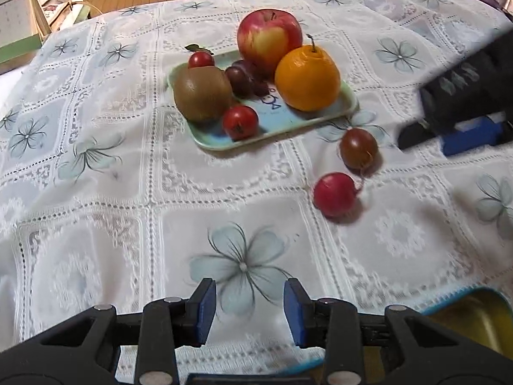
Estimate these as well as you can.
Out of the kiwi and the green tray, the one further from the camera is the green tray.
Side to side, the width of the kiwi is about 6 centimeters.
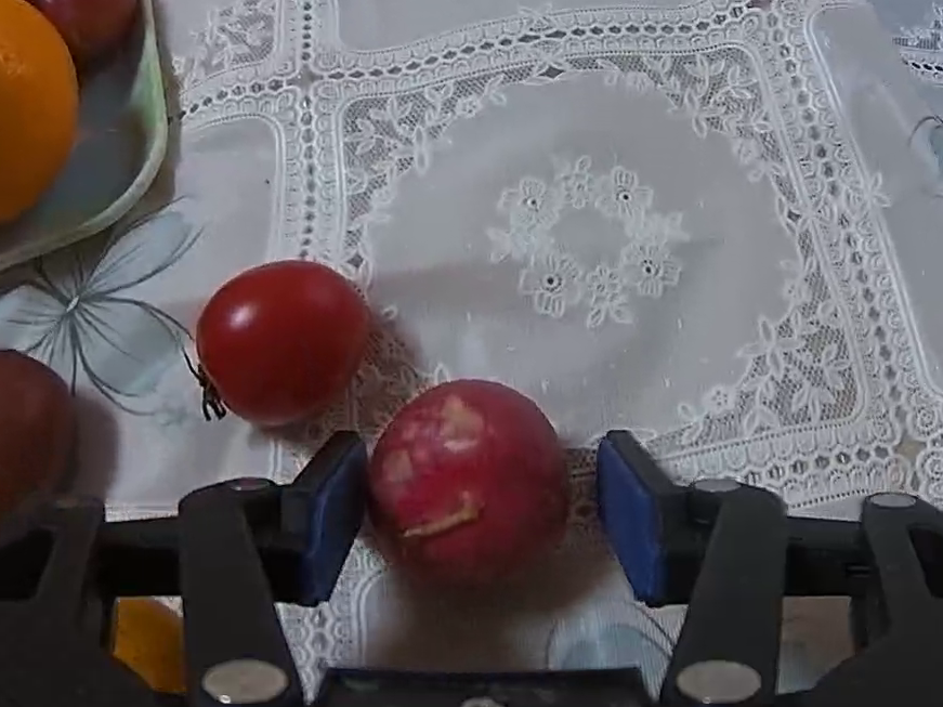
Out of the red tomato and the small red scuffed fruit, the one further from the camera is the red tomato.
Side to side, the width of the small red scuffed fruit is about 3 centimeters.
